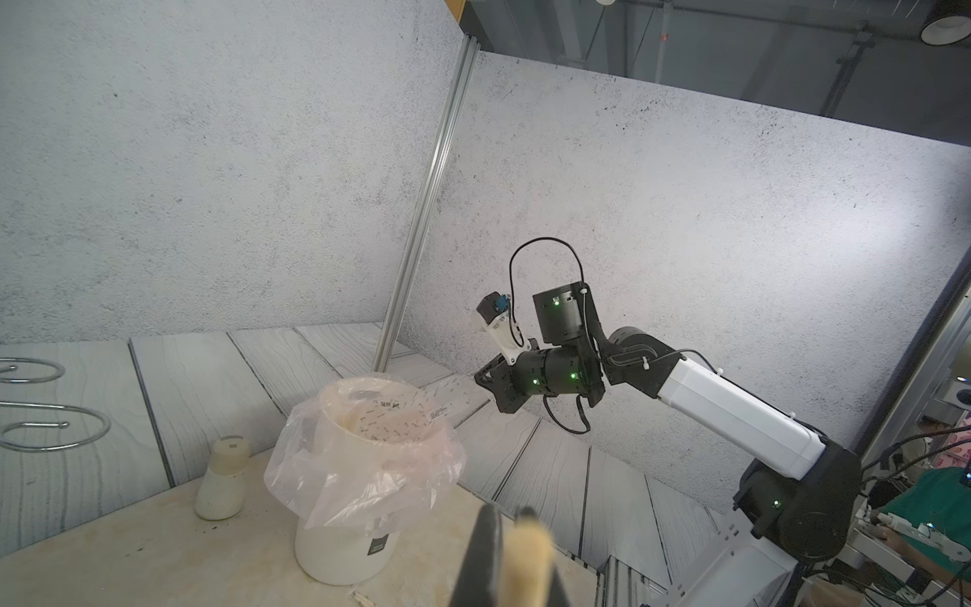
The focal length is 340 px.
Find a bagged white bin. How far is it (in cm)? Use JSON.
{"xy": [369, 453], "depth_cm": 44.3}
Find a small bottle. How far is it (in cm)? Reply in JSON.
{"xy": [220, 496], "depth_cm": 51.9}
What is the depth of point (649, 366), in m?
0.37
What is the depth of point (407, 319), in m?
0.93
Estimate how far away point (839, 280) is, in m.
0.60
